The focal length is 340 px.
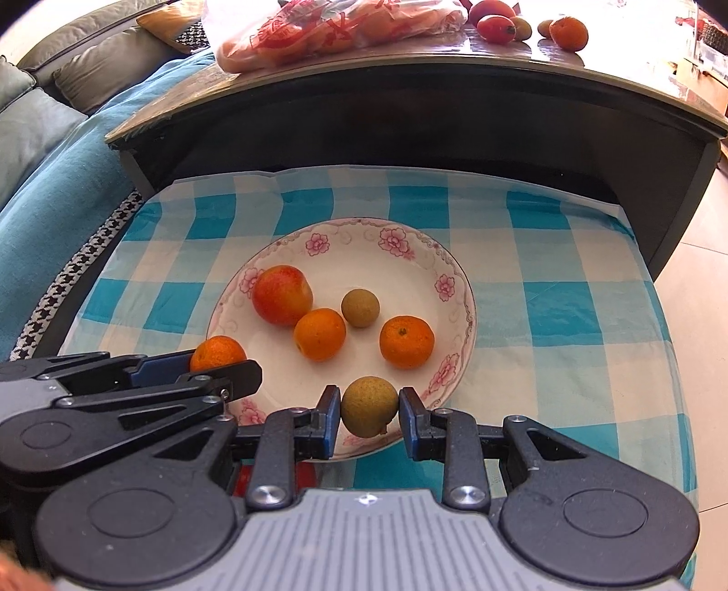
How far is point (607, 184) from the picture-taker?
240 millimetres

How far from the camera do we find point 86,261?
11.93 inches

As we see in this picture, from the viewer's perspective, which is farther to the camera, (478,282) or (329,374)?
(478,282)

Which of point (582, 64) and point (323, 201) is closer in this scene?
point (582, 64)

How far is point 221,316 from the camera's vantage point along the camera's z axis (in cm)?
23.4

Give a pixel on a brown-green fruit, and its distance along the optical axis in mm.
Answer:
[369, 406], 130 mm

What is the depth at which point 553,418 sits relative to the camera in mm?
181

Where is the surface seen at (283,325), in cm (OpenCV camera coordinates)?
(-5.9, 0.6, 23.6)

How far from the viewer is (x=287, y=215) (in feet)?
1.07

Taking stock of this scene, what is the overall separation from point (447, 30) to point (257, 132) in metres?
0.21

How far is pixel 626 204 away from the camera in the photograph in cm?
24.8

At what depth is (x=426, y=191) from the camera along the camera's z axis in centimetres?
29.6

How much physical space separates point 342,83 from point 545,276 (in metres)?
0.22

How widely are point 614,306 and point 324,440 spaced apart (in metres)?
0.23

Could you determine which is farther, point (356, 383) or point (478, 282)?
point (478, 282)

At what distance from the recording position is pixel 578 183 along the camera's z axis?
0.25m

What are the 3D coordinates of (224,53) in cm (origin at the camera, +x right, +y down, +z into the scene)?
(-12.5, -23.1, 21.2)

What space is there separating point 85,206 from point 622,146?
22.71 inches
